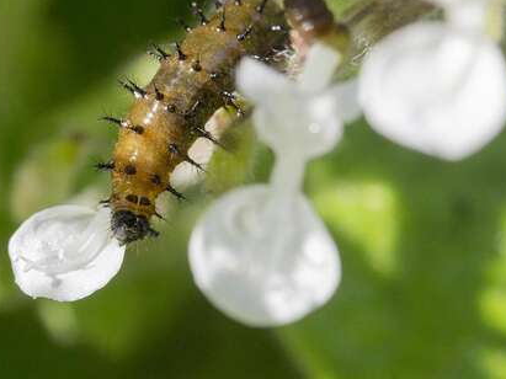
Distance of the white flower at [277, 217] relative to the translucent white petal at [436, 90], in cm?

1.8 centimeters

